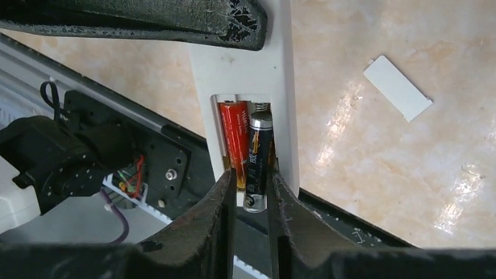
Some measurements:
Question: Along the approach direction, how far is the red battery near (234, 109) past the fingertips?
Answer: 1.0 centimetres

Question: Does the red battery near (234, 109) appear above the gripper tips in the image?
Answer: yes

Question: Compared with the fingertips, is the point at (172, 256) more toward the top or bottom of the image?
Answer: bottom

